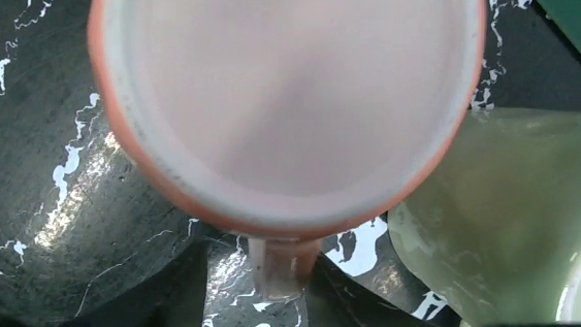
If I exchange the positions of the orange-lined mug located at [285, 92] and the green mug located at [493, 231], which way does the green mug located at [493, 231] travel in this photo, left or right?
Left.
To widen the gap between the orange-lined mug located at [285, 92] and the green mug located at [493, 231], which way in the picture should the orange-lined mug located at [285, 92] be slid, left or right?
Left.
